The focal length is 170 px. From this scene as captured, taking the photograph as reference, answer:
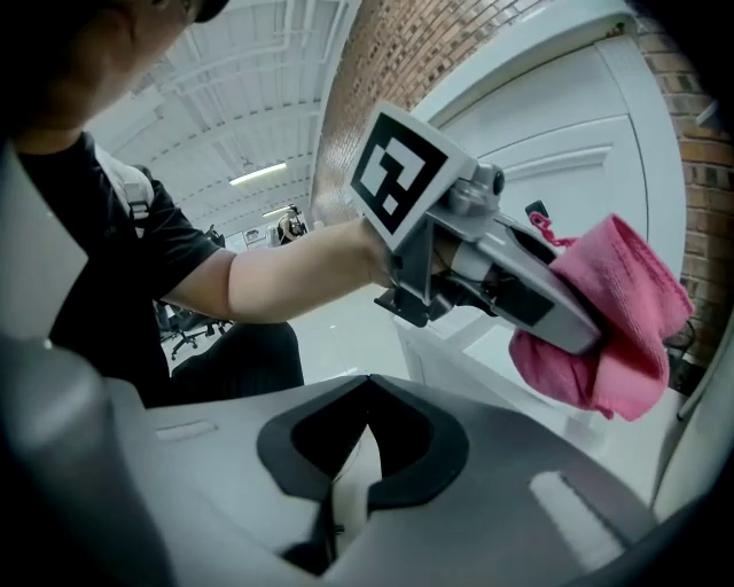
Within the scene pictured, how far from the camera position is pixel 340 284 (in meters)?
0.167

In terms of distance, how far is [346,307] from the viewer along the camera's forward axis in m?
1.650

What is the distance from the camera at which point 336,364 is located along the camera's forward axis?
0.914 metres

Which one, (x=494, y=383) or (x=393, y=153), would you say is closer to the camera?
(x=393, y=153)

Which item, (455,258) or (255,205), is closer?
(455,258)

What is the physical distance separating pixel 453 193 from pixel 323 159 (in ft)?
11.567

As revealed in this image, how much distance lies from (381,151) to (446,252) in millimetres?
81

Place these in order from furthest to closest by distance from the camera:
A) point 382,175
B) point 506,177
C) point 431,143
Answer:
1. point 506,177
2. point 382,175
3. point 431,143

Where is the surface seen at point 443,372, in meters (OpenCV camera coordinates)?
(0.095, 0.100, 0.197)

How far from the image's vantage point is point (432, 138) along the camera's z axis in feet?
0.238

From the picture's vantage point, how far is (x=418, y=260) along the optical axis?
11.2 centimetres

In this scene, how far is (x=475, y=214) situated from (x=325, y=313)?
1.698 metres

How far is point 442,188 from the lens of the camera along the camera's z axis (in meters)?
0.081

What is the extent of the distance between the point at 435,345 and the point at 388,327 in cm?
91.1

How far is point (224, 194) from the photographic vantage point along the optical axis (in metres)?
3.464

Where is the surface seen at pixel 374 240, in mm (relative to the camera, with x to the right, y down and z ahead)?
(5, -42, 135)

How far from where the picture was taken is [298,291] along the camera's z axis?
0.586 feet
